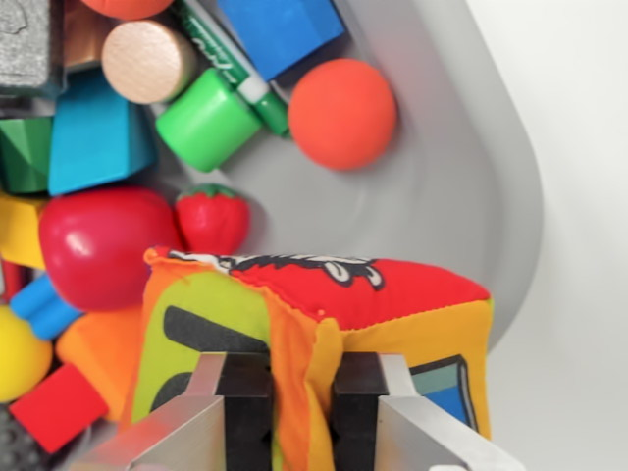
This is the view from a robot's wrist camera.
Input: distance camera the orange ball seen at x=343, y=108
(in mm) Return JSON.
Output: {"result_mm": 259}
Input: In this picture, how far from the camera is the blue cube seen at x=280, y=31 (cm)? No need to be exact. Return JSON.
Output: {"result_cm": 26}
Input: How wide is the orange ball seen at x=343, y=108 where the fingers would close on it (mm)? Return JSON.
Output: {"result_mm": 59}
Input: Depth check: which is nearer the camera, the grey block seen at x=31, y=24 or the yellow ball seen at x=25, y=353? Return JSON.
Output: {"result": "grey block"}
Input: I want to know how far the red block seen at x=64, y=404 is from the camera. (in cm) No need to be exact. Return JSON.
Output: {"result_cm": 32}
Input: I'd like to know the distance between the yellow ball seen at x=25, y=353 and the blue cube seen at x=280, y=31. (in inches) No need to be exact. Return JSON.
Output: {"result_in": 10}
